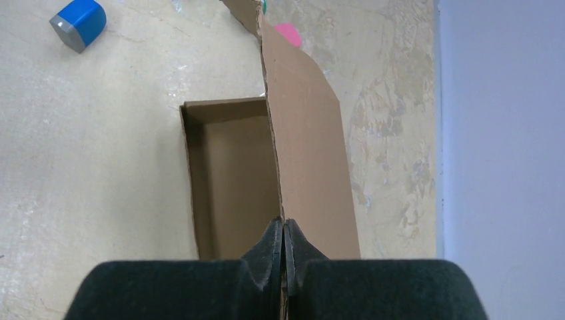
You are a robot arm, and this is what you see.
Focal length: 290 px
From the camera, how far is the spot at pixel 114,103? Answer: 33.9 cm
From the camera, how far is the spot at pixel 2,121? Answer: 29.9 cm
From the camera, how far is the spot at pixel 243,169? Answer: 38.3 cm
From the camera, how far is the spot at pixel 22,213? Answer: 29.5 cm
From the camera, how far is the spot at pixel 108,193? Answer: 32.4 cm
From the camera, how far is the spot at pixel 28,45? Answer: 31.6 cm
